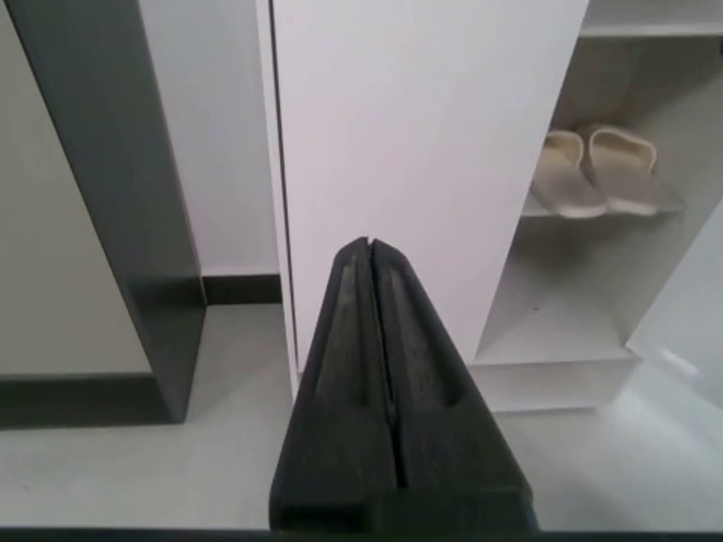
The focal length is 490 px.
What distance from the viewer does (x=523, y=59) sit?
1.570 feet

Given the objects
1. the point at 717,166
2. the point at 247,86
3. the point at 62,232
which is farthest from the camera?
the point at 247,86

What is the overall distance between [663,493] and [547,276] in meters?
0.413

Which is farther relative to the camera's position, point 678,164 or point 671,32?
point 678,164

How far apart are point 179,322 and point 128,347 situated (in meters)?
0.170

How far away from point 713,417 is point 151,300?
1.034 meters

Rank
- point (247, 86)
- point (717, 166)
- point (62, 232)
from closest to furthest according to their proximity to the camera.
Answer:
point (62, 232) → point (717, 166) → point (247, 86)

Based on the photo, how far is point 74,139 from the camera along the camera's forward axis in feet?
1.634

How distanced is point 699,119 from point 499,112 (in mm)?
390

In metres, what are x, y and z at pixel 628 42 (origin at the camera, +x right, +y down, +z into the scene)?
(0.420, -0.360, 0.809)

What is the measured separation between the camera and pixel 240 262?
1.069m

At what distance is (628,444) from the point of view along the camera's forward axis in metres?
0.913

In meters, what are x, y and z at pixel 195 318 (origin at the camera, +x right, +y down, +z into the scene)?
(-0.343, 0.097, 0.984)

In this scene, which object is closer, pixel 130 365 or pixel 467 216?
pixel 467 216

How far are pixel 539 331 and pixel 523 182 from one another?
0.391 meters

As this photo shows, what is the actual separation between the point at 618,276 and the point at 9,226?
93.4 cm

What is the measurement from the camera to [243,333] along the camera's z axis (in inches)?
40.71

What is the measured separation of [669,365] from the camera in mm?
812

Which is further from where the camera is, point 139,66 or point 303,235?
point 139,66

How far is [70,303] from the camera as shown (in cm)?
63.1

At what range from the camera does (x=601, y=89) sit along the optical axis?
0.863 m

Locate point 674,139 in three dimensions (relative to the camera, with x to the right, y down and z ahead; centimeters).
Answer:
(46.4, -19.6, 76.6)

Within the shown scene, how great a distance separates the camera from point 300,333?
70.0cm
